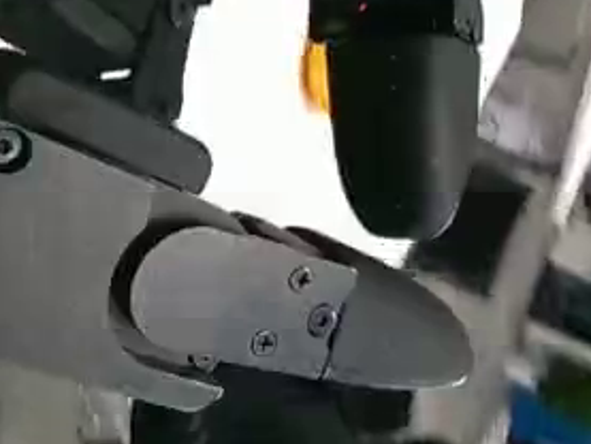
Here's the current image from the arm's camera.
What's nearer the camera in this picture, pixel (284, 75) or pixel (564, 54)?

Pixel (284, 75)

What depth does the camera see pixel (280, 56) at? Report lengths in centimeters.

40.1 centimeters

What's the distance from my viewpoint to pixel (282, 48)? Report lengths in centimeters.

40.1 centimeters

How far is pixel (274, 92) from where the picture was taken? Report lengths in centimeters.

41.2 centimeters

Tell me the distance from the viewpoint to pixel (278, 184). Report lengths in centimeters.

45.9 centimeters

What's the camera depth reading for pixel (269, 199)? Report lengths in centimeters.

45.5 centimeters

